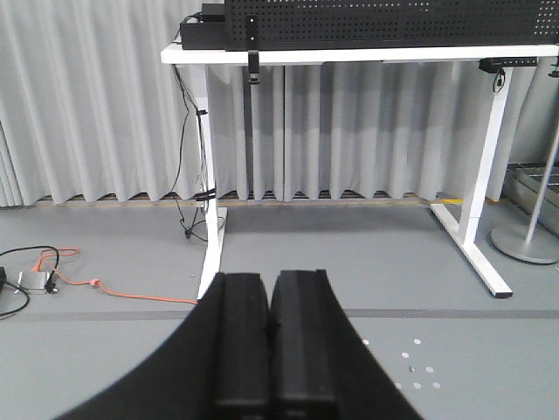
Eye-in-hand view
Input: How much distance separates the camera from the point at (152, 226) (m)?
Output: 1.993
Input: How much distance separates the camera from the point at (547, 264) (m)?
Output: 1.702
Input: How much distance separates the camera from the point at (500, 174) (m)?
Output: 2.106
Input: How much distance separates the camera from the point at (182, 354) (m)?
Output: 0.087
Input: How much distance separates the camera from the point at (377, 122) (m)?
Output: 2.019
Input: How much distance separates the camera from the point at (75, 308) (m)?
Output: 1.499
